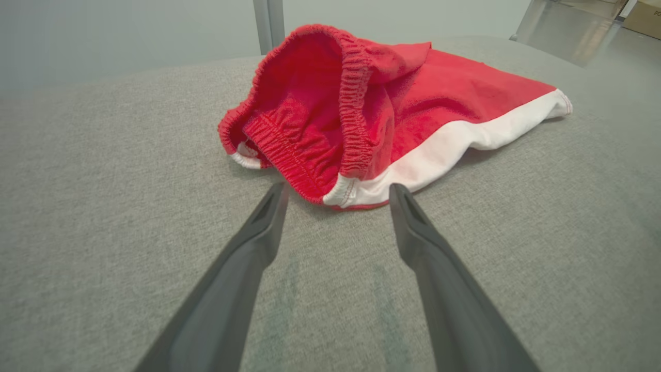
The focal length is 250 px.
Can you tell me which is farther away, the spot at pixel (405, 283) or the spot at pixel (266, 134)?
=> the spot at pixel (266, 134)
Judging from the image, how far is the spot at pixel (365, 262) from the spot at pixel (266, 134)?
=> 0.098 m
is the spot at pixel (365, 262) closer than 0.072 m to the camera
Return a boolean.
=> false
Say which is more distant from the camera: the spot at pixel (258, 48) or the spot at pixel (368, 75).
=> the spot at pixel (258, 48)
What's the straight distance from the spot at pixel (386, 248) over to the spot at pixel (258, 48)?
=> 0.669 m
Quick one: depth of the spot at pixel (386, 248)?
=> 0.149 m
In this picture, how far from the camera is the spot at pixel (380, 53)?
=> 0.142 m
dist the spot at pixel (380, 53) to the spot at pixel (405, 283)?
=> 0.129 m
